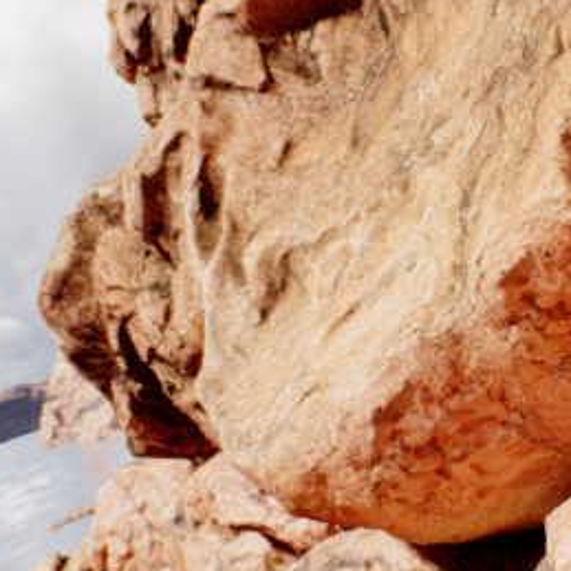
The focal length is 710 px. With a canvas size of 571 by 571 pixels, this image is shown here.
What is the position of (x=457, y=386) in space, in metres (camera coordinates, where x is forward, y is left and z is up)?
(11.60, -2.93, -1.72)

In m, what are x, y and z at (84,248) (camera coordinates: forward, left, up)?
(35.17, 8.81, 1.71)

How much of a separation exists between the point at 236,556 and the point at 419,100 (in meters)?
21.0

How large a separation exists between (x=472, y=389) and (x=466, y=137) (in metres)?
5.30

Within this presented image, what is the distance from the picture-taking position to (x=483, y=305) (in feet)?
37.2

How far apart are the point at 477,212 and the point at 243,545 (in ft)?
70.5

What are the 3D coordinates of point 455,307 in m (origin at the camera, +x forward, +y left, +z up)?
(11.73, -2.92, -0.38)

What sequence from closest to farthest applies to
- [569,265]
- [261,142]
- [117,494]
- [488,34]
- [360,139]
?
1. [569,265]
2. [488,34]
3. [360,139]
4. [261,142]
5. [117,494]

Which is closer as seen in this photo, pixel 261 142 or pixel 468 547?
pixel 468 547

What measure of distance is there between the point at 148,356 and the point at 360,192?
10.5 meters

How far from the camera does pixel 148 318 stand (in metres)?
20.2

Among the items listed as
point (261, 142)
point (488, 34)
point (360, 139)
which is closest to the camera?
point (488, 34)

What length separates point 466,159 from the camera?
13.5 metres

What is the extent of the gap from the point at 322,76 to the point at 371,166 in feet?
12.6

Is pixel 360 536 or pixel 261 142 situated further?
pixel 261 142

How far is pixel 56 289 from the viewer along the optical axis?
36621 millimetres

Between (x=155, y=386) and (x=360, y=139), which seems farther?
(x=155, y=386)

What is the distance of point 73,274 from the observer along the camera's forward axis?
3601 centimetres

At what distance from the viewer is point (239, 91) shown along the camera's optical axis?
60.2 feet

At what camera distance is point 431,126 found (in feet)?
48.5

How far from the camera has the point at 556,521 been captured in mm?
11674

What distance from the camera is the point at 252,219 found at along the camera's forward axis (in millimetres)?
16405

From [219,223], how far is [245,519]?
42.1 ft
